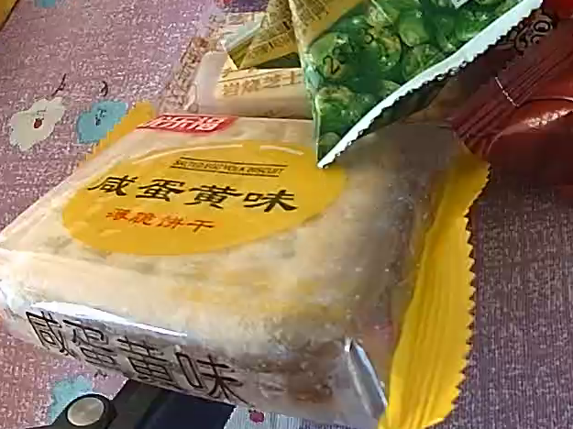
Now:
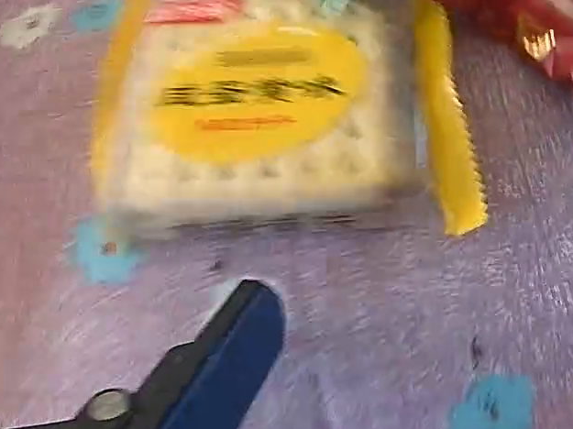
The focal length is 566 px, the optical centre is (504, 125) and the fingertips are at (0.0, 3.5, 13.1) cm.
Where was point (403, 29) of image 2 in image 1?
[425, 177]
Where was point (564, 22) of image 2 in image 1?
out of view
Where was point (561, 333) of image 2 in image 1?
out of view
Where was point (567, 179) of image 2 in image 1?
out of view
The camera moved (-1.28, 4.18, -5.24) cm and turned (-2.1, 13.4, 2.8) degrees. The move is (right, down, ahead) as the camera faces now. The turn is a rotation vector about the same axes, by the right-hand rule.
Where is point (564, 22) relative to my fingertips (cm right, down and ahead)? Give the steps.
Match in image 1: out of view, so can't triangulate
Estimated depth ≈ 16.4 cm
Right of the camera = (x - centre x) × depth / focal length = (564 - 504) × 16.4 / 566 = 1.7 cm
Down from the camera = (y - centre y) × depth / focal length = (22 - 125) × 16.4 / 566 = -3.0 cm
From the fingertips = (right, down, depth) - fingertips = (1.7, -3.0, 16.4) - (0.0, 3.5, 13.1) = (1.7, -6.5, 3.3) cm
Between the fingers? no
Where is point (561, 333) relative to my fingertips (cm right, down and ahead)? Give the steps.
Match in image 1: out of view, so can't triangulate
Estimated depth ≈ 13.7 cm
Right of the camera ≈ 1.5 cm
Down from the camera ≈ 5.3 cm
From the fingertips = (right, down, depth) - fingertips = (1.5, 5.3, 13.7) - (0.0, 3.5, 13.1) = (1.5, 1.8, 0.6) cm
Between the fingers? no
